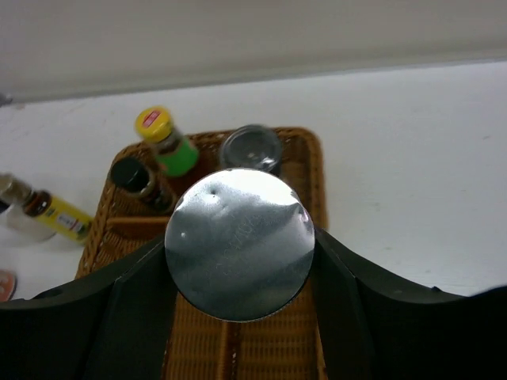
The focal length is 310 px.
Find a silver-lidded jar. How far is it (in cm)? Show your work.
Position in the image: (240, 235)
Endpoints: (239, 169), (239, 321)
Span in the image = 321 - 169 = 152 px
Real span ≈ 5.6 cm
Depth = focal length * real span / span in the image = 310 * 5.6 / 152 = 11.4 cm
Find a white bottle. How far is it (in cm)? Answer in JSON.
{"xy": [25, 229], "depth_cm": 44.5}
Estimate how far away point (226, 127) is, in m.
0.51
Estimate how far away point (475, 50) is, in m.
0.48
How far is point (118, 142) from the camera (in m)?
0.55
